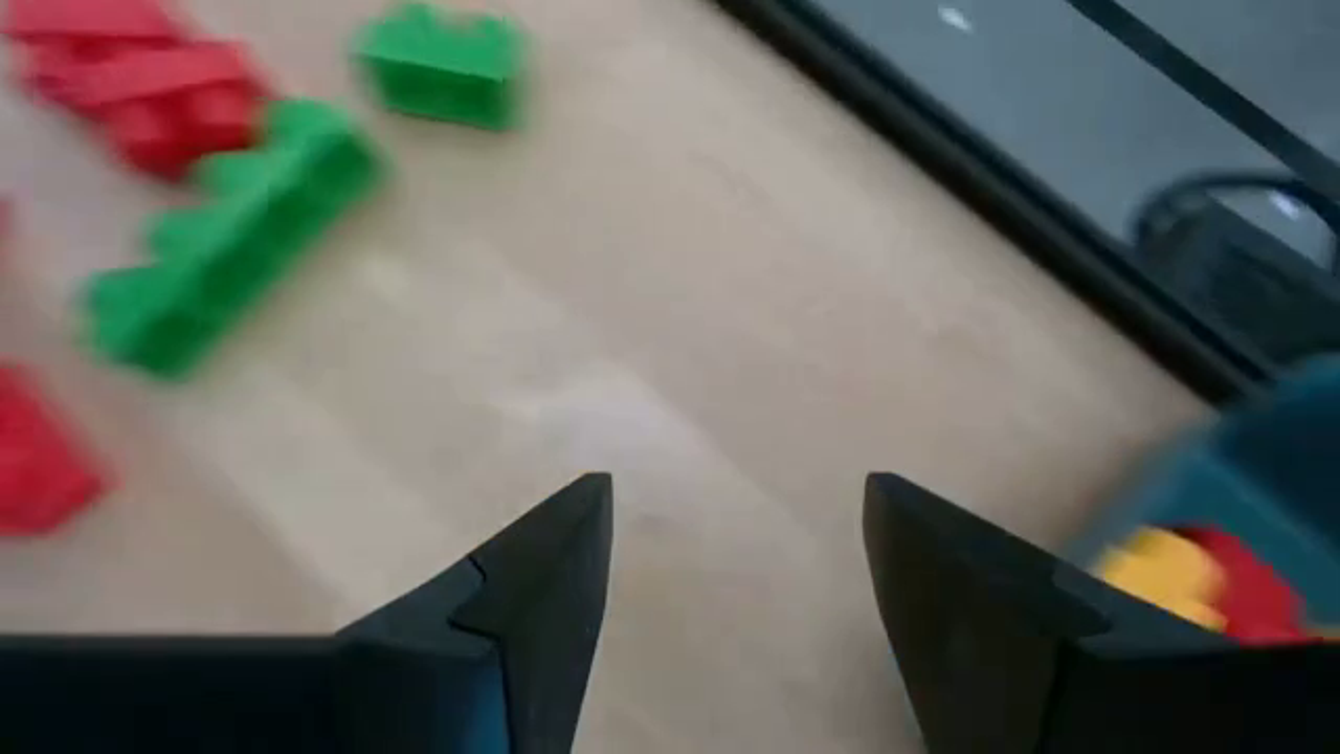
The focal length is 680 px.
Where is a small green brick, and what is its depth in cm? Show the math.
Position in the image: (440, 61)
Edges: (357, 50), (518, 77)
Size in the image = √((518 − 357)² + (77 − 50)²) = 163 px
Physical size ≈ 6.5 cm
Depth = focal length × physical size / size in the image = 680 × 6.5 / 163 = 27.1 cm
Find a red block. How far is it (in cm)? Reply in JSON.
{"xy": [49, 478], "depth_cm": 24.0}
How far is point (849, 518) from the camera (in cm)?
27.1
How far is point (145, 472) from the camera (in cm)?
26.1
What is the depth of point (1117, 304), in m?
0.289
